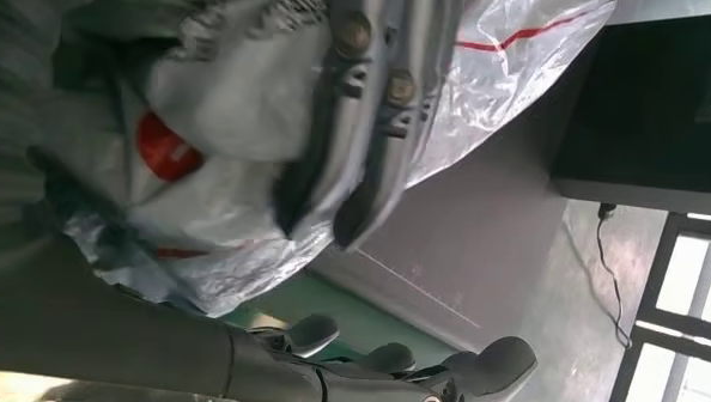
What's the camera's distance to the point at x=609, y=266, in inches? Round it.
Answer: 23 in.
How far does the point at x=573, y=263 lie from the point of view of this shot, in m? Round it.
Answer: 0.53 m.
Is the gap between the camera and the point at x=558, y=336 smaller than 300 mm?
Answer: No.
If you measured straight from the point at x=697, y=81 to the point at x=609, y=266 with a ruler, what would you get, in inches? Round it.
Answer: 12 in.
